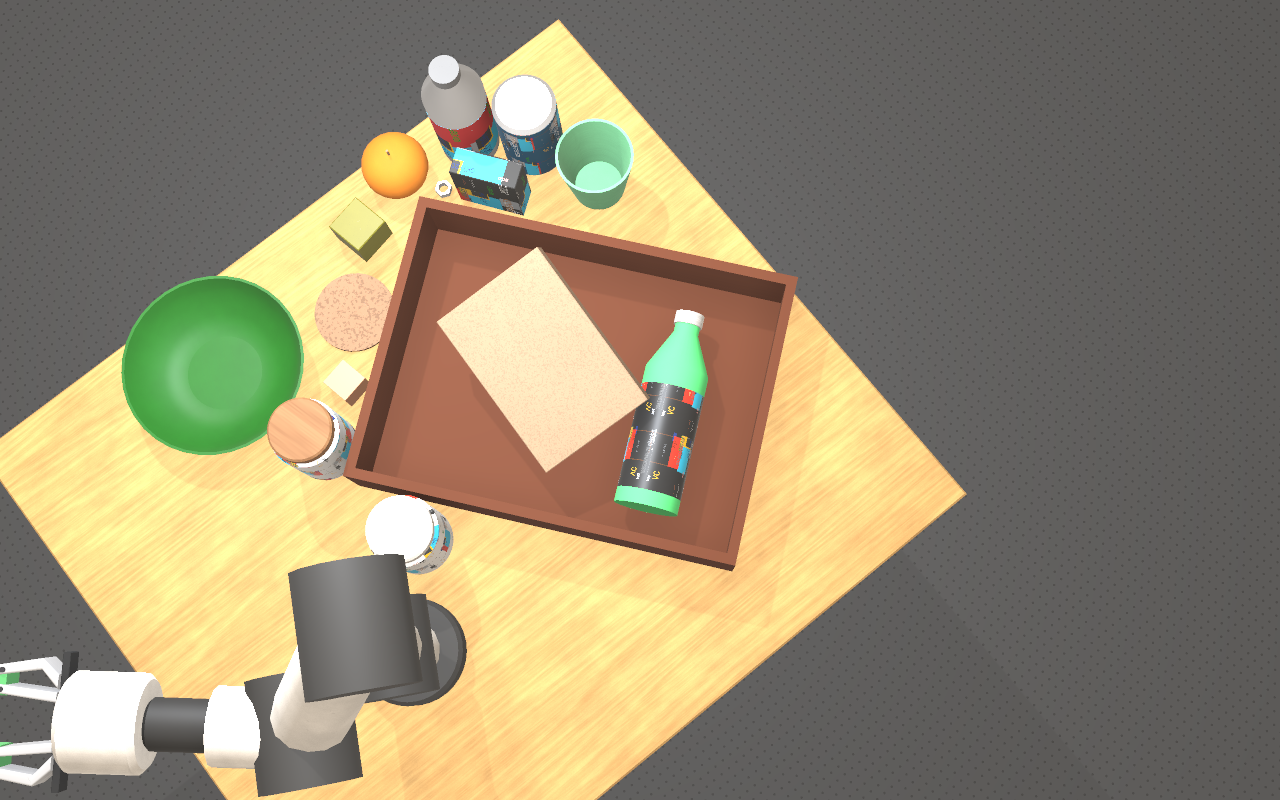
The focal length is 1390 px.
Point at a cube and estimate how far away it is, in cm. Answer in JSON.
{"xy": [347, 382], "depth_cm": 145.4}
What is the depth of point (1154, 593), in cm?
210.3
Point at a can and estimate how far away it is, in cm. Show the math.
Position in the image: (527, 122)
Edges: (499, 134), (558, 115)
Size in the image = √((558 − 499)² + (134 − 115)²) = 62 px
True size ≈ 6.3 cm
Distance = focal length × true size / size in the image = 1390 × 6.3 / 62 = 141.2 cm
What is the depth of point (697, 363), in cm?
142.2
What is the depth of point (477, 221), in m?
1.451
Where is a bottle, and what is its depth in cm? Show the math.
Position in the image: (459, 108)
Edges: (429, 117), (487, 98)
Size in the image = √((487 − 429)² + (117 − 98)²) = 61 px
True size ≈ 6.1 cm
Distance = focal length × true size / size in the image = 1390 × 6.1 / 61 = 139.0 cm
